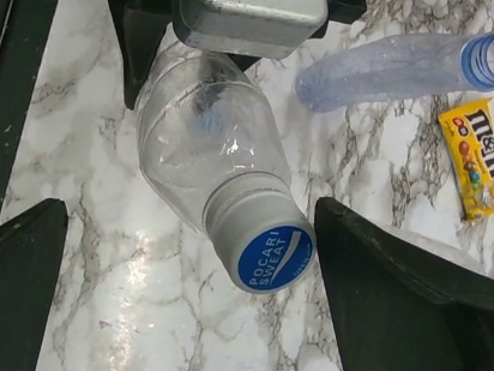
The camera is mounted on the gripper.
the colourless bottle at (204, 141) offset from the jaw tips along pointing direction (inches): 1.3
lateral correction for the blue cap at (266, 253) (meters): right by 0.024
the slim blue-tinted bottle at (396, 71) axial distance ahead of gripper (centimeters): 17.0
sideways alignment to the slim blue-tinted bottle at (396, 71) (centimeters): right by 14.0
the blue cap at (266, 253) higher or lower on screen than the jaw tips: lower
